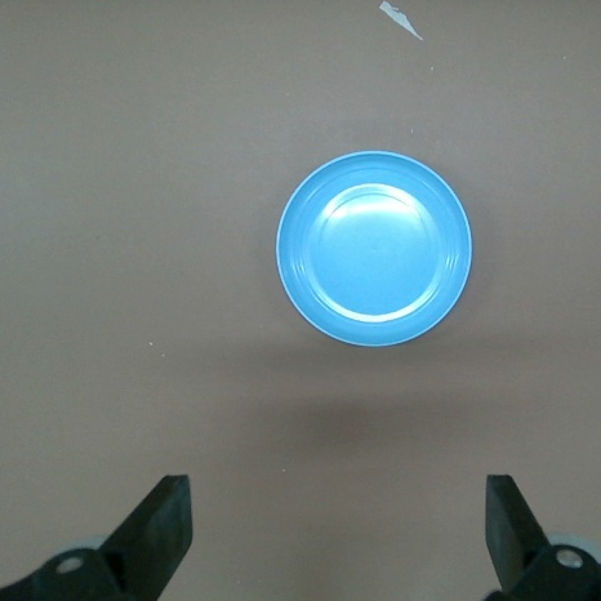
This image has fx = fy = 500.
* **move to the blue plate near <374, 232> in tool frame:** 13 mm right / 97 mm up / 366 mm forward
